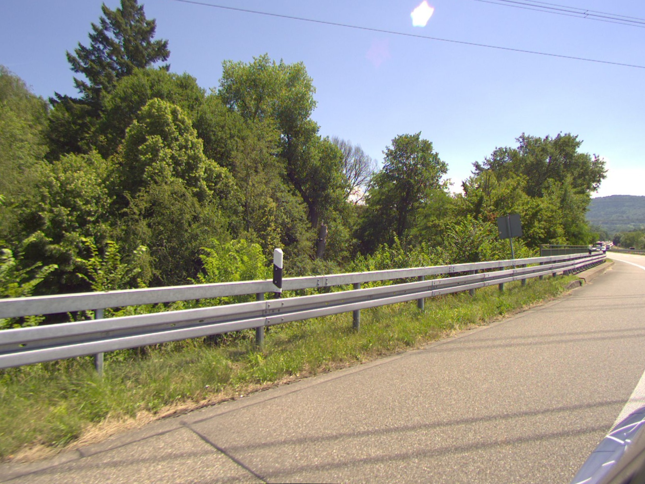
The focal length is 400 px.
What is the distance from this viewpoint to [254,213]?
28331 millimetres

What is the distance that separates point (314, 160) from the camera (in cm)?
4742

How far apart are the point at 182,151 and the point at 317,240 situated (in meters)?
26.6

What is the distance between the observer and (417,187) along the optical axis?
53694 millimetres

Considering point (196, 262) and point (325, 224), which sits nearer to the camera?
point (196, 262)

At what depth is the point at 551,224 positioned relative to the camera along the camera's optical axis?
116ft

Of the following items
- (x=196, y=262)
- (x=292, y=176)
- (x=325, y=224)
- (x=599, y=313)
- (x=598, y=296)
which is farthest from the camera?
(x=292, y=176)

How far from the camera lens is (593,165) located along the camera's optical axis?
159ft

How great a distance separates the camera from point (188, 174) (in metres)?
25.8

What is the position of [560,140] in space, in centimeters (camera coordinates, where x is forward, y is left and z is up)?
(5076, -2899, 1202)

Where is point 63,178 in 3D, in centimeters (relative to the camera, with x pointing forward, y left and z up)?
(2331, 1571, 368)

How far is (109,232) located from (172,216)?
12.0 ft

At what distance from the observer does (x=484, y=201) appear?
95.8 feet

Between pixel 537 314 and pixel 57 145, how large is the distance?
41.8 meters

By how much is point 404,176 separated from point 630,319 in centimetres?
4767

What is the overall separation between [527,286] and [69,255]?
2137cm

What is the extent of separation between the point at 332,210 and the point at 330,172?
4.53 meters

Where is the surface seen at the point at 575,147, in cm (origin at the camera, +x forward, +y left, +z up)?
(4836, -2930, 1059)

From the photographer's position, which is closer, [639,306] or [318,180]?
[639,306]

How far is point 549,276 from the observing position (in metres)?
15.5

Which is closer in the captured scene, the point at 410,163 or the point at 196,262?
the point at 196,262

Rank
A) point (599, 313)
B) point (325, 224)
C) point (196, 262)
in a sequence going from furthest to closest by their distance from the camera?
point (325, 224), point (196, 262), point (599, 313)

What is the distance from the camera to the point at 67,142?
3686cm
